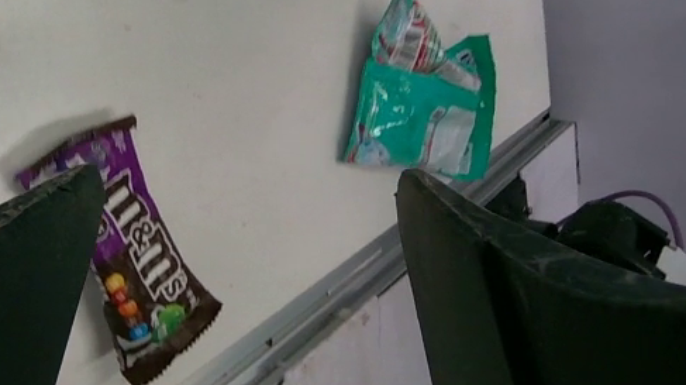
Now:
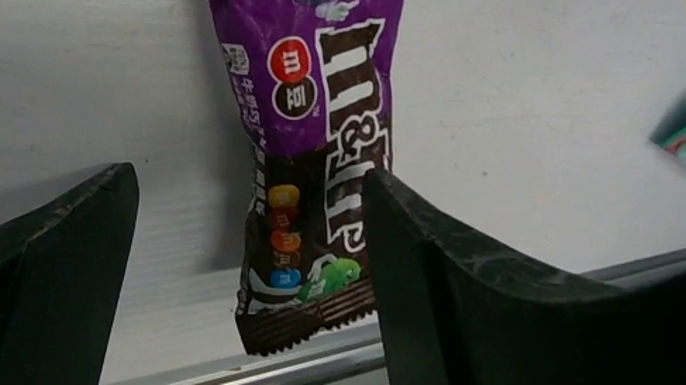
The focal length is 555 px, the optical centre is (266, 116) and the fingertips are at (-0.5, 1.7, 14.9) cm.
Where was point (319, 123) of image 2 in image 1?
[116, 236]
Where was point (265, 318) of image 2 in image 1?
[139, 365]
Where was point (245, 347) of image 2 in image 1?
out of view
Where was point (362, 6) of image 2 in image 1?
[113, 168]
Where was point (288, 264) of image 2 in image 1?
[136, 322]
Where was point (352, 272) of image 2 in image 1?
[179, 313]
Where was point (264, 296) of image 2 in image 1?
[132, 350]
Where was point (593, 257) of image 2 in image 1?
[348, 246]
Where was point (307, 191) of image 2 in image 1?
[128, 274]
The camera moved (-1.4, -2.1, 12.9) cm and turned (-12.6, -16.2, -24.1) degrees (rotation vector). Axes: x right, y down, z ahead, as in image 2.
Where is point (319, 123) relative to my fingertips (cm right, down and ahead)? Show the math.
In image 1: (116, 236)
Lens distortion: small
Without the rotation = (116, 236) rotated by (12.6, 16.2, 24.1) degrees = (265, 77)
Parallax in x = 265 − 319 = -54 px
Pixels from centre = 265 − 266 = -1 px
Depth = (focal length × move right − pixels from centre × move ahead) ÷ parallax = (555 × (-1.4) − (-1) × 12.9) ÷ (-54) = (-777 − (-12.9)) ÷ (-54) = -764.1 ÷ (-54) = 14.2 cm
Right of the camera = (x − centre x) × depth ÷ focal length = (319 − 266) × 14.2 ÷ 555 = 1.4 cm
Down from the camera = (y − centre y) × depth ÷ focal length = (123 − 116) × 14.2 ÷ 555 = 0.2 cm
Offset = (right, down, depth) − fingertips = (1.4, 0.2, 14.2) − (-0.5, 1.7, 14.9) = (1.9, -1.5, -0.7) cm
If I closed now, would that point be between the fingertips? maybe
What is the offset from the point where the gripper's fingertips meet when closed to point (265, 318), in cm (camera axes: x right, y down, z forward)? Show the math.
In image 1: (139, 365)
Lens distortion: small
Without the rotation = (139, 365) rotated by (12.6, 16.2, 24.1) degrees = (240, 191)
Parallax in y = 191 − 318 = -127 px
Pixels from centre = 191 − 116 = 75 px
Depth = (focal length × move down − pixels from centre × move ahead) ÷ parallax = (555 × (-2.1) − 75 × 12.9) ÷ (-127) = (-1165.5 − 967.5) ÷ (-127) = -2133 ÷ (-127) = 16.8 cm
Right of the camera = (x − centre x) × depth ÷ focal length = (265 − 266) × 16.8 ÷ 555 = 0.0 cm
Down from the camera = (y − centre y) × depth ÷ focal length = (318 − 116) × 16.8 ÷ 555 = 6.1 cm
Offset = (right, down, depth) − fingertips = (0.0, 6.1, 16.8) − (-0.5, 1.7, 14.9) = (0.5, 4.4, 1.9) cm
If I closed now, would that point be between the fingertips? no
